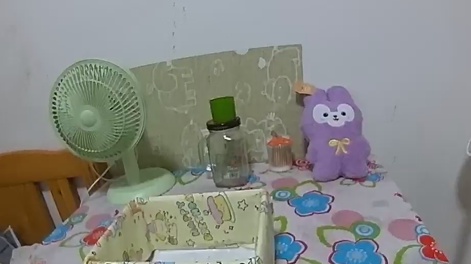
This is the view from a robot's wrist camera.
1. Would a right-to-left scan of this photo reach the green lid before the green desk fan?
Yes
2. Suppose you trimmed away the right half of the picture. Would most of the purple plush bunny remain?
No
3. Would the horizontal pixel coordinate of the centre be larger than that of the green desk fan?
Yes
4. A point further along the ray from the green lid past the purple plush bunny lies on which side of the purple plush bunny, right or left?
Right
